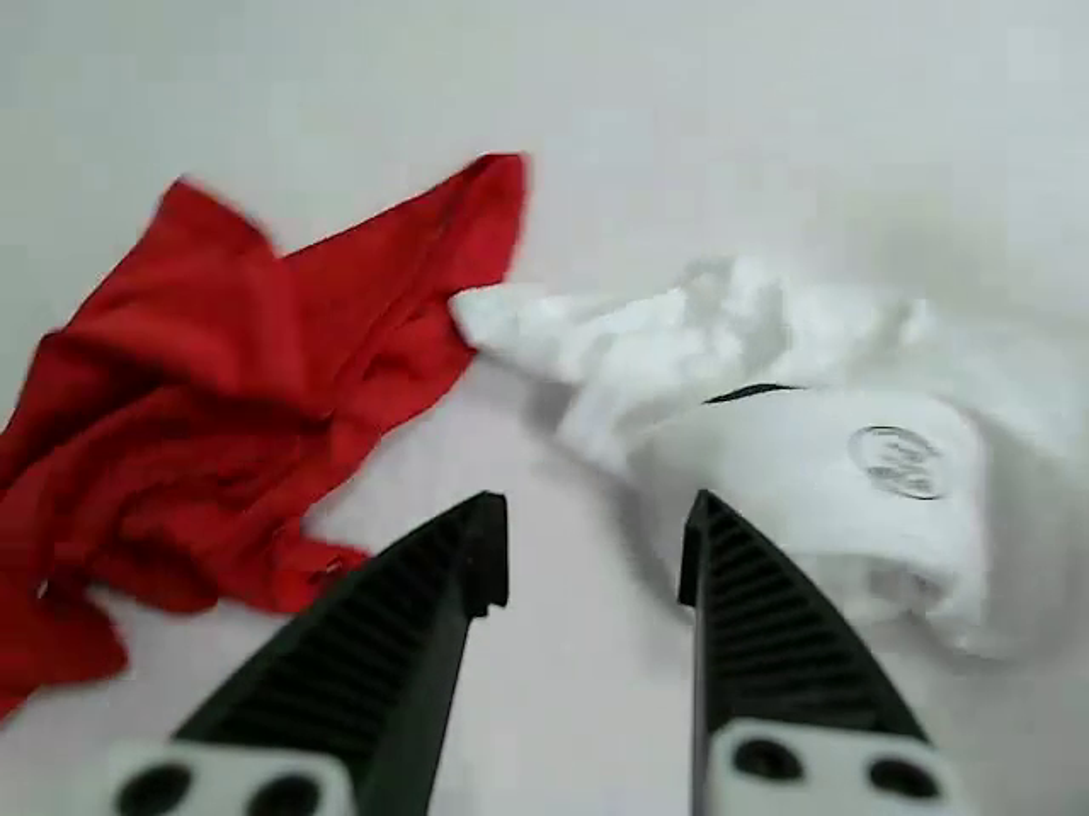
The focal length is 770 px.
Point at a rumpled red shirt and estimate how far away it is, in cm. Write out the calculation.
Pixel: (240, 410)
Edges: (58, 329), (341, 482)
Apparent size = √((341 − 58)² + (482 − 329)²) = 322 px
Physical size ≈ 12.6 cm
Distance from the camera = focal length × physical size / apparent size = 770 × 12.6 / 322 = 30.1 cm
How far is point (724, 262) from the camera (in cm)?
32.1
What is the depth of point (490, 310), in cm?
33.4
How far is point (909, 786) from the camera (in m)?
0.07
